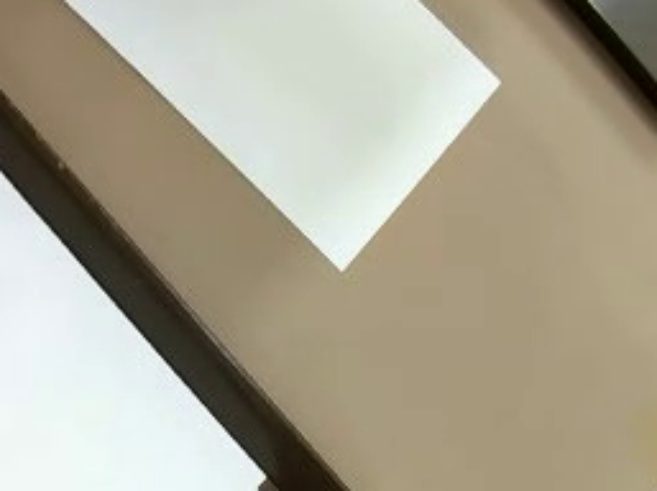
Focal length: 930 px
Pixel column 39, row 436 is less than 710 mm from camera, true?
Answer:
yep
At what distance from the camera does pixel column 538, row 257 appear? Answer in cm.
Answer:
about 61.0 cm
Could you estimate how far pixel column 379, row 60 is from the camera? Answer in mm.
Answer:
about 606 mm
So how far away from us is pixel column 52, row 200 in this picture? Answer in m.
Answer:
about 0.456 m
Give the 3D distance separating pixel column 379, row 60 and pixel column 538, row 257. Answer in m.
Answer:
about 0.168 m
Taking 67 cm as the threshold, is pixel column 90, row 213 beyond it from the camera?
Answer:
nope
